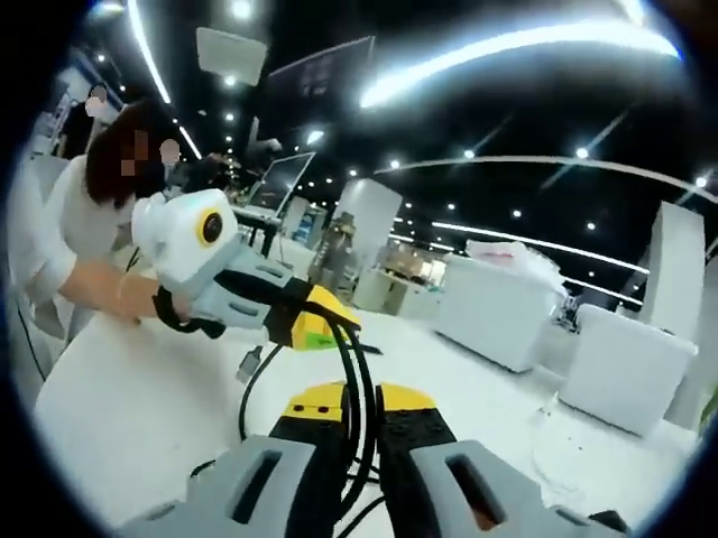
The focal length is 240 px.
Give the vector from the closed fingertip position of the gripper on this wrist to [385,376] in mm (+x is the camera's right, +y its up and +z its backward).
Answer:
(14, -118, -229)

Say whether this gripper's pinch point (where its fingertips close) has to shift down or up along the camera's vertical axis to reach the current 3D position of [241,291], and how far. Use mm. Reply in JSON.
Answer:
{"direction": "up", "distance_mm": 36}

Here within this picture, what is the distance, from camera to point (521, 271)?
565mm

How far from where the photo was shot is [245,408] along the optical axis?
0.563 feet

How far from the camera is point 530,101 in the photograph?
1573 mm

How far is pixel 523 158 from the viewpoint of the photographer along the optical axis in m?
2.310

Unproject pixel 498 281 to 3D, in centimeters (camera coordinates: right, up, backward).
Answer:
(37.7, -3.7, -62.1)

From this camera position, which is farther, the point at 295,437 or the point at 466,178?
the point at 466,178

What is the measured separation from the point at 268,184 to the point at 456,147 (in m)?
3.185

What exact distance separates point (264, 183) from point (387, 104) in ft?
9.029

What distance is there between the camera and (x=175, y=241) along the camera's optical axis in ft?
0.414

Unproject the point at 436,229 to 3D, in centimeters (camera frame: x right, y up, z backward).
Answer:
(154.9, 92.5, -526.5)

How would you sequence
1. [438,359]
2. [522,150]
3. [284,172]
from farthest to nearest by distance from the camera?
1. [522,150]
2. [284,172]
3. [438,359]

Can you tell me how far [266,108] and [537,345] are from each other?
138.4 cm

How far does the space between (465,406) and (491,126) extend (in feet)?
10.278

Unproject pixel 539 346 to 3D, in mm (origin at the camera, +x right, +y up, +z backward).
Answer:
(511, -234, -554)

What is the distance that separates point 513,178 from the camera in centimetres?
312.0

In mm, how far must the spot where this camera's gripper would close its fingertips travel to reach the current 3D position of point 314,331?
62

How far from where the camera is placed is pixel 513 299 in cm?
57.5

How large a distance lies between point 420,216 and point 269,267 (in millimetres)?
5537

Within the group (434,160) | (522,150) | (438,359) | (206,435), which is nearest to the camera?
(206,435)

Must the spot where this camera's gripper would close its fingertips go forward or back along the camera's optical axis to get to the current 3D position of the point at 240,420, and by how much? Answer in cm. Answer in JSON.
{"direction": "forward", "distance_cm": 2.6}

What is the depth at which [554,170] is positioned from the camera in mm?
2380

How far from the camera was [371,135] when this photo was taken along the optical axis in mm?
3560

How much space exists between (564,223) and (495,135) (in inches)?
93.71

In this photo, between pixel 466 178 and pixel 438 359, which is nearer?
pixel 438 359

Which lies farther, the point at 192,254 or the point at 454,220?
the point at 454,220
